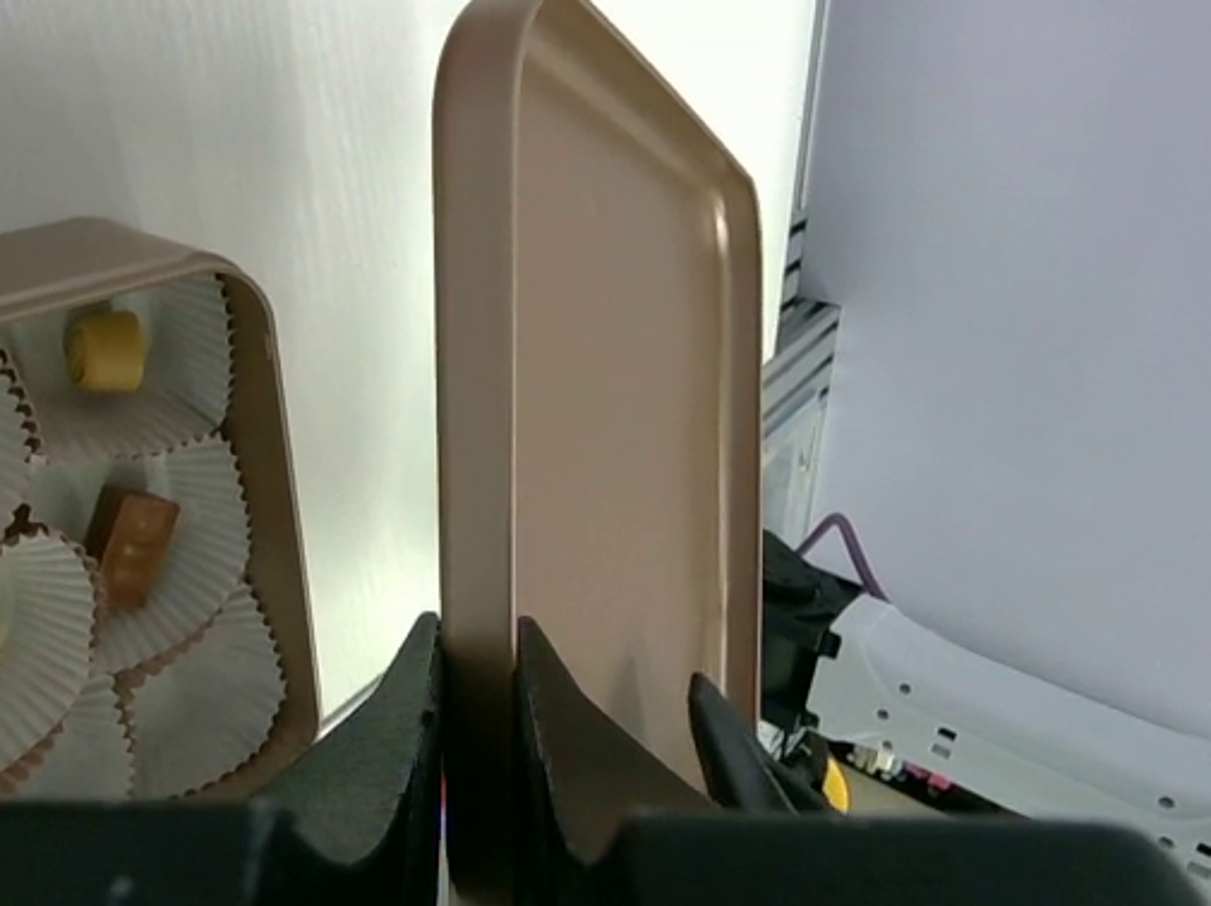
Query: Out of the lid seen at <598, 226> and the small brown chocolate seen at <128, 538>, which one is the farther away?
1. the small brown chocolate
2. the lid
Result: 1. the small brown chocolate
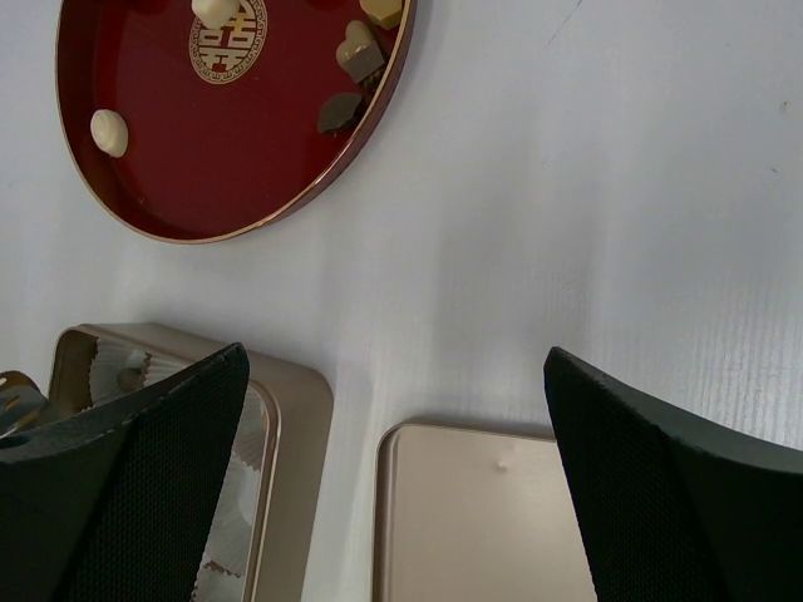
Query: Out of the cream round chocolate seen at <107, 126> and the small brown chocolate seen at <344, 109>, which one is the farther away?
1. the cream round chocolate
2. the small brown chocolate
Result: 1. the cream round chocolate
